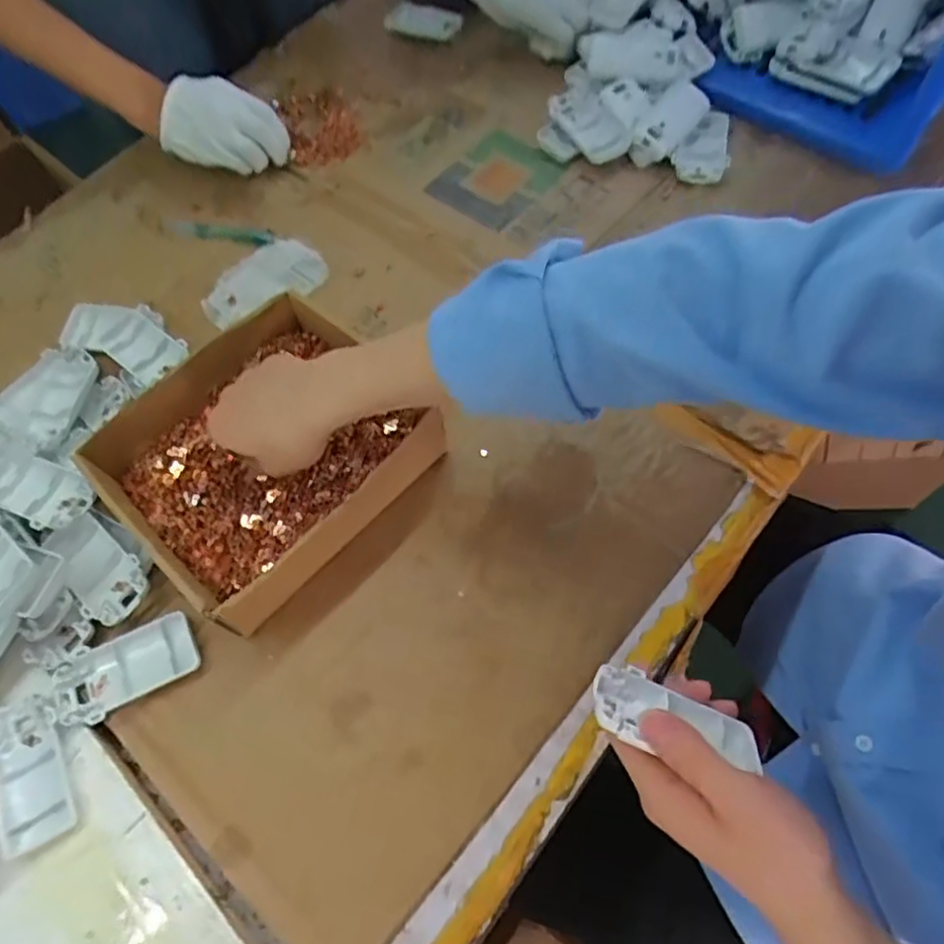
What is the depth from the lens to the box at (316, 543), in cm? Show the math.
Edge pixels: (139, 539), (354, 339)
Real span parallel to the image plane ≈ 21.9 cm
Span in the image = √((354 − 139)² + (539 − 339)²) = 294 px
Focal length ≈ 670 px
Depth = focal length × real span / span in the image = 670 × 21.9 / 294 = 49.9 cm
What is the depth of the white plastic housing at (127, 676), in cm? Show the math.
Edge pixels: (51, 710), (193, 635)
Real span parallel to the image plane ≈ 11.2 cm
Span in the image = √((193 − 51)² + (710 − 635)²) = 161 px
Depth = focal length × real span / span in the image = 670 × 11.2 / 161 = 46.6 cm
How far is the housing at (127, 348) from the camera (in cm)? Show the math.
Edge pixels: (72, 308), (179, 365)
Real span parallel to the image plane ≈ 10.8 cm
Span in the image = √((179 − 72)² + (365 − 308)²) = 121 px
Depth = focal length × real span / span in the image = 670 × 10.8 / 121 = 59.8 cm
